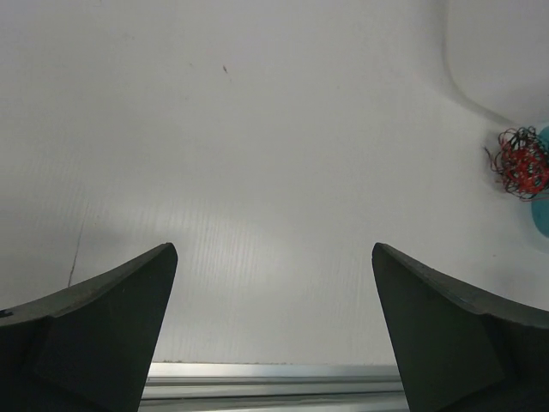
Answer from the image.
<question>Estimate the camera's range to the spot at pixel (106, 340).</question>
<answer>90 millimeters</answer>
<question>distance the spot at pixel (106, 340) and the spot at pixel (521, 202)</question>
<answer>628 millimeters</answer>
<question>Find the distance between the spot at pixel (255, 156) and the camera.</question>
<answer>331 millimeters</answer>
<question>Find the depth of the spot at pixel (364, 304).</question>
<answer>382 millimeters</answer>
